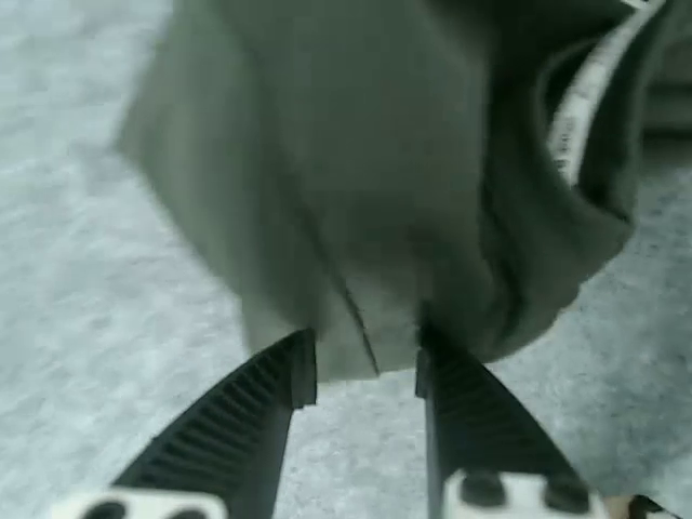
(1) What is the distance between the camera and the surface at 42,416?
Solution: About 21.8 centimetres
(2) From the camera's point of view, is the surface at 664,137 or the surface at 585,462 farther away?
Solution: The surface at 585,462
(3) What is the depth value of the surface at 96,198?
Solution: About 18.2 centimetres
